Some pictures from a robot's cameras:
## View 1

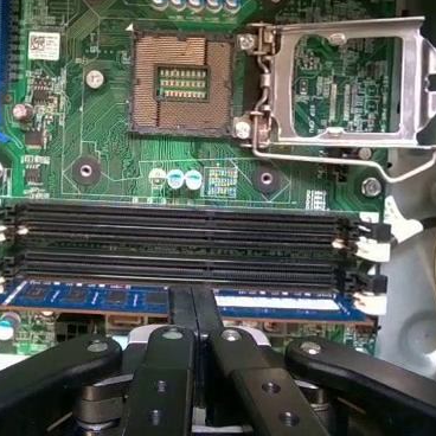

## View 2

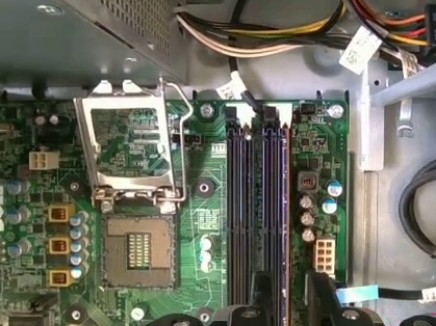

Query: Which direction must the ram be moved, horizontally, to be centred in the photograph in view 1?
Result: right
